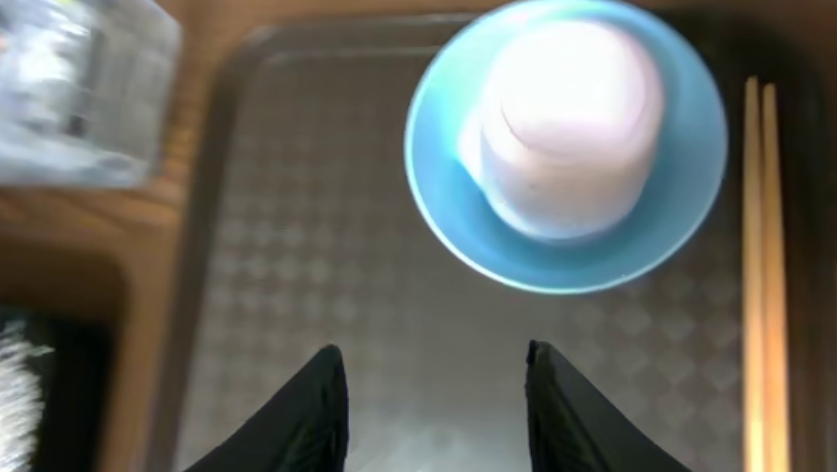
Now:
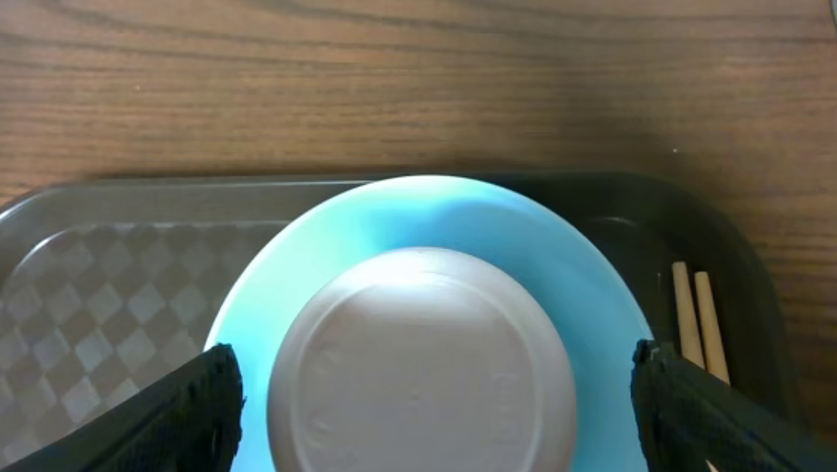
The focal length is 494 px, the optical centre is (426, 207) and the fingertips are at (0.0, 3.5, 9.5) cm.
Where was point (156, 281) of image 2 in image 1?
[346, 95]
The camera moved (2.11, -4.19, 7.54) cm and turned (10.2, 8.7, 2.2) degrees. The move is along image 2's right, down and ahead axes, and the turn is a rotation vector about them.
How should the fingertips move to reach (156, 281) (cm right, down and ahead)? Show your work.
Same point in image 1: (346, 95)
Lens distortion: small
Corrected for the turn = (346, 95) rotated by (-10.2, -8.7, -2.2) degrees = (267, 187)
Shift in x = 267 - 156 = 111 px
Pixels from centre = 267 - 426 = -159 px
Depth = (focal length * move right - pixels from centre * move ahead) / shift = (494 * 2.11 - (-159) * 7.54) / 111 = (1042.34 - (-1198.86)) / 111 = 2241.2 / 111 = 20.2 cm
Right of the camera = (x - centre x) * depth / focal length = (156 - 426) * 20.2 / 494 = -11.0 cm
Down from the camera = (y - centre y) * depth / focal length = (281 - 207) * 20.2 / 494 = 3.0 cm
From the fingertips = (right, down, depth) - fingertips = (-11.0, 3.0, 20.2) - (0.0, 3.5, 9.5) = (-11.0, -0.5, 10.7) cm
Between the fingers? no
